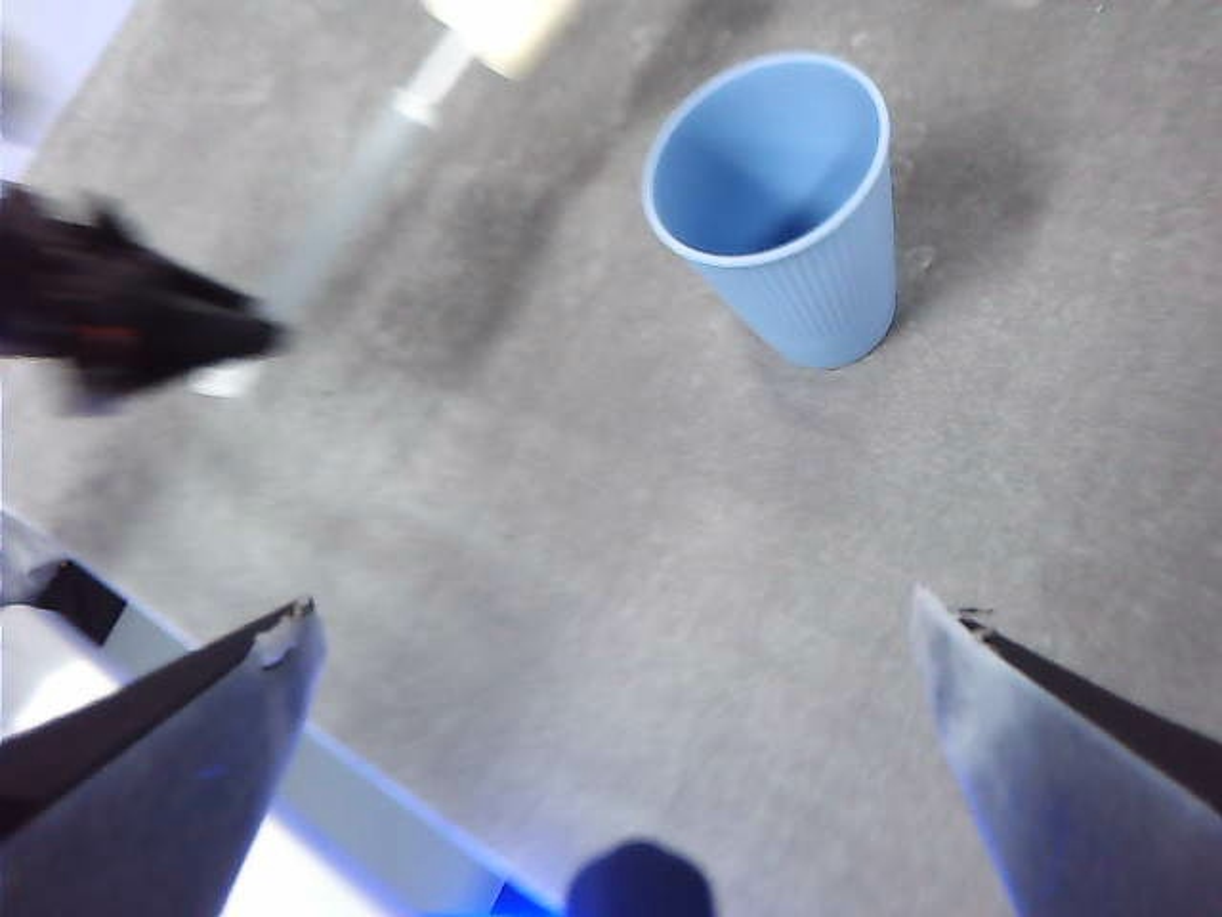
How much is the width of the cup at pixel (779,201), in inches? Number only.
3.2
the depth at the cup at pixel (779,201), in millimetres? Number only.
351
